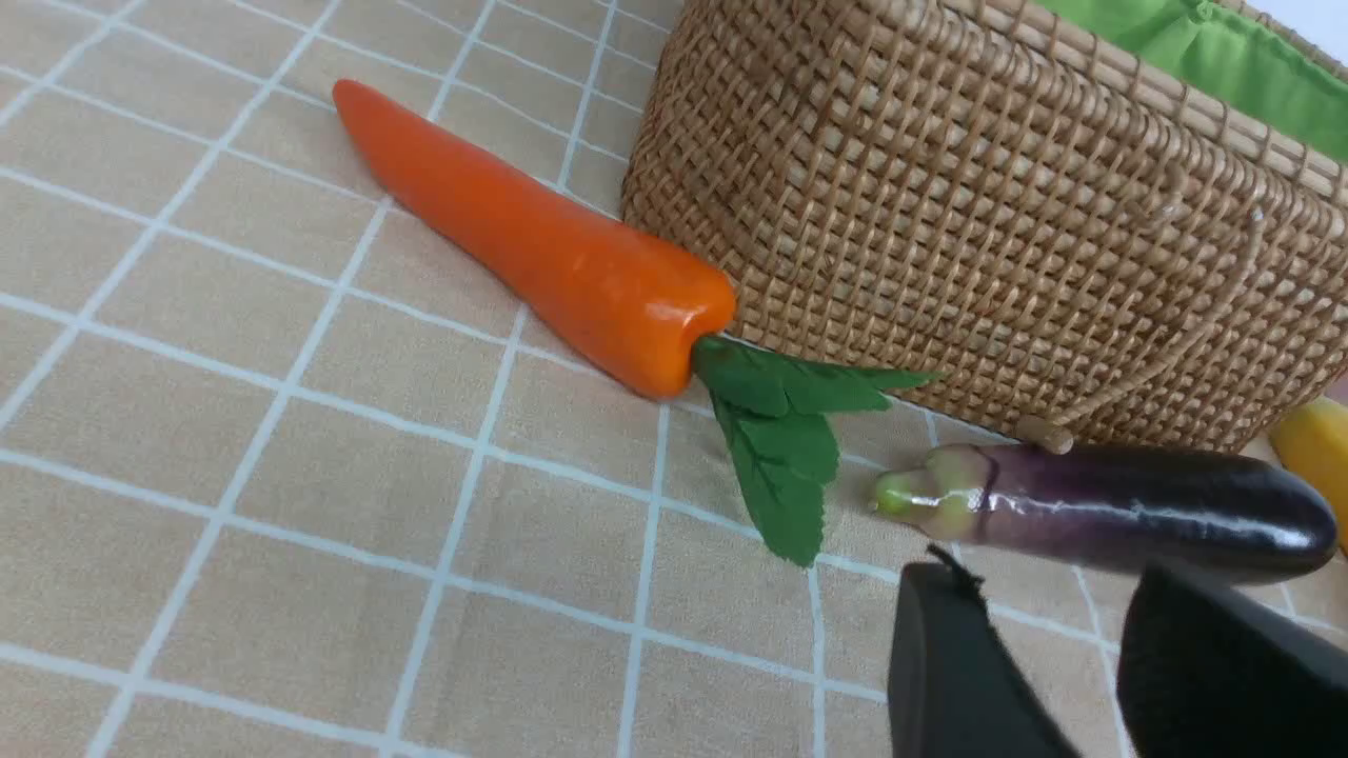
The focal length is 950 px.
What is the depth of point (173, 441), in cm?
22.1
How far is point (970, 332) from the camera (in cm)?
30.1
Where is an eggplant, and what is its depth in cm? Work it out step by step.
Location: (1137, 505)
Opposite edges: (1098, 569), (1110, 446)
Size in pixels = √((1110 - 1098)² + (569 - 446)²) = 124 px
Actual size ≈ 3.9 cm
Depth = focal length · actual size / size in pixels = 950 · 3.9 / 124 = 29.9 cm
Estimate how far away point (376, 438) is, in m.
0.245
